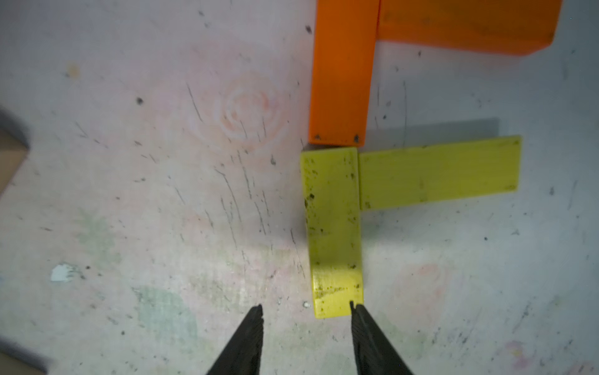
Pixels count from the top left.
Find the depth of the surface at <149, 247>. [millimetres] Just the number. Answer: 126
Can you tell how far the surface at <140, 177> is from the camera, in millimetres? Just the number. Answer: 119
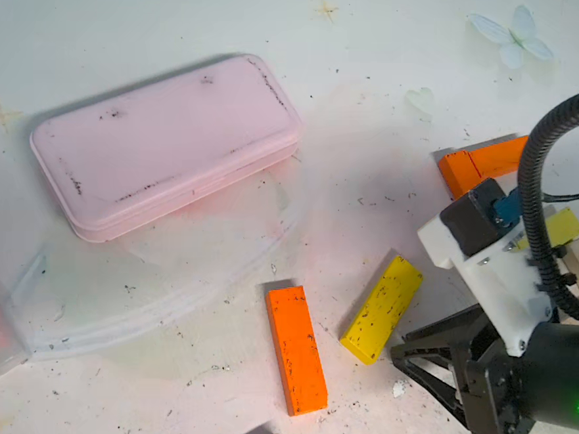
Find the depth of the surface at <122, 160>. [millimetres] Just the number. Answer: 320
Can you tell how far the surface at <259, 239> is from the camera, in millimetres? Just the number. Answer: 359
